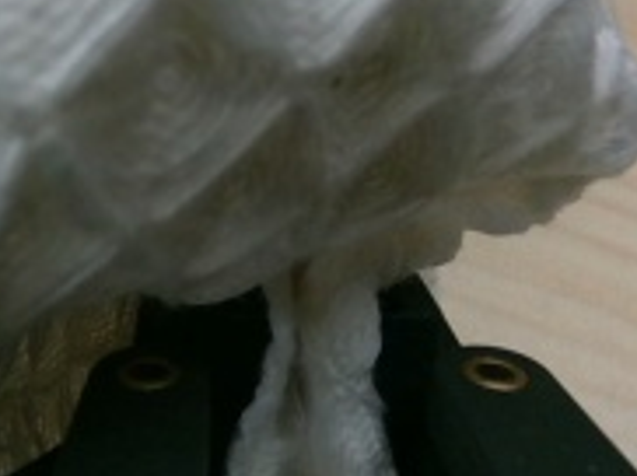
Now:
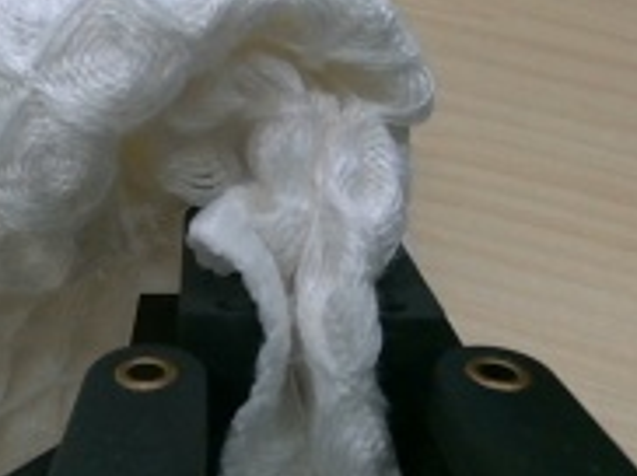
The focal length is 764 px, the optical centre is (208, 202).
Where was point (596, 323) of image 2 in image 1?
out of view
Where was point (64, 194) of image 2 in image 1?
moved
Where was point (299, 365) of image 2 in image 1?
moved
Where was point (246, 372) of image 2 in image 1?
moved
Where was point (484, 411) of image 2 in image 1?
on the gripper
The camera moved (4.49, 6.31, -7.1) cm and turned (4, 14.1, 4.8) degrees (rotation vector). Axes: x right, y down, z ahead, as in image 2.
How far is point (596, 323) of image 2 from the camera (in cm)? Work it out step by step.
Same point in image 1: out of view, so can't triangulate
Estimated depth ≈ 20.6 cm
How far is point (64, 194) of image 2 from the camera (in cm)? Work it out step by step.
Same point in image 1: it moved, so can't triangulate
Estimated depth ≈ 8.3 cm
